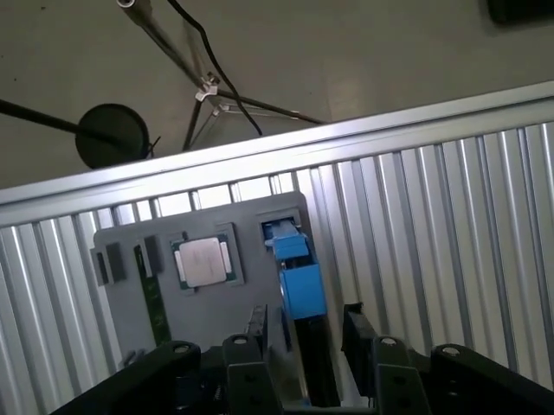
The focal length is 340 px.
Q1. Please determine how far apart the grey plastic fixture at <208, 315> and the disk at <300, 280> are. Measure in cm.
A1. 18.3

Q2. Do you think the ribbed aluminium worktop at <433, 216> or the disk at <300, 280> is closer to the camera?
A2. disk

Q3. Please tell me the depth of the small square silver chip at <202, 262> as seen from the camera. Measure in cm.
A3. 31.5

